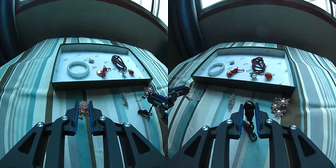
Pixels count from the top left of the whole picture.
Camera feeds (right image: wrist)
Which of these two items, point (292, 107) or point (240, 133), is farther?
point (292, 107)

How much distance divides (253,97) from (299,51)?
0.450 meters

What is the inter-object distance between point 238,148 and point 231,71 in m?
0.214

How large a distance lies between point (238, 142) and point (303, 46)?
2.837 ft

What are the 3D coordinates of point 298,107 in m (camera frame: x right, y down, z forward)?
(0.113, 0.055, 0.163)

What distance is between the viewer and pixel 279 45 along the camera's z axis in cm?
45.0

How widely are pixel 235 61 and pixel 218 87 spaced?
0.452 feet

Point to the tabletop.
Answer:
[319,90]

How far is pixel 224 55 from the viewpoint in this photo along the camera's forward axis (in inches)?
14.29

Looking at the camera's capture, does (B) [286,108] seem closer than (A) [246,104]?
No

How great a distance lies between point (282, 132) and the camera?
0.062 m

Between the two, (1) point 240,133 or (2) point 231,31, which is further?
(2) point 231,31

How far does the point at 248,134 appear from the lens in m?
0.134

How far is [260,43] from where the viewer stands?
471mm

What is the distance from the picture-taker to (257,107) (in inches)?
4.03

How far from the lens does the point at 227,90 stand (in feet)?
0.697

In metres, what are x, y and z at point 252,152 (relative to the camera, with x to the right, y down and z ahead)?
(0.002, 0.128, 0.108)

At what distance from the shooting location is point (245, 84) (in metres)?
0.192
